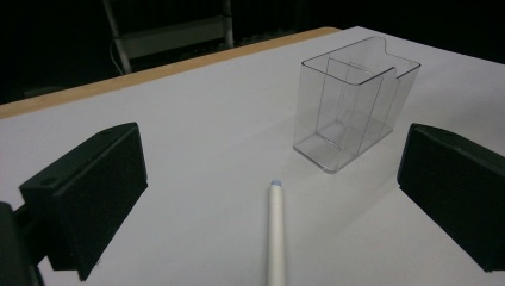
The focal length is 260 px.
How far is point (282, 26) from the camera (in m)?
2.830
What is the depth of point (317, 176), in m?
0.271
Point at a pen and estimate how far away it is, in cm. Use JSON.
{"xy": [274, 232], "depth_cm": 21.0}
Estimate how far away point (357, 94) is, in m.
0.213
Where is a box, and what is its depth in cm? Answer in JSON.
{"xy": [354, 107], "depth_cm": 22.1}
